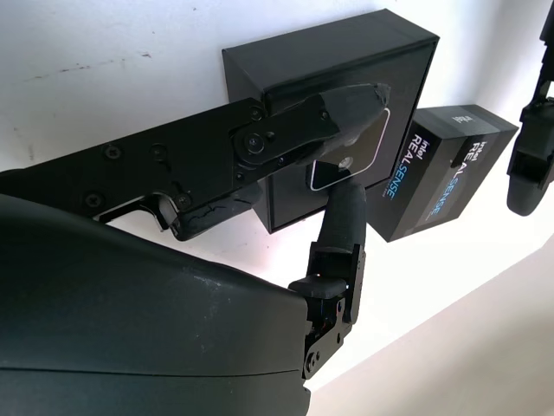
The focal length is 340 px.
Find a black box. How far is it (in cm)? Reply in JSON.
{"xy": [453, 146], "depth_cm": 22.0}
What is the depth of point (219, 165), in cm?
8.5
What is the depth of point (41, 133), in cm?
13.5
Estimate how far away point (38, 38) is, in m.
0.117
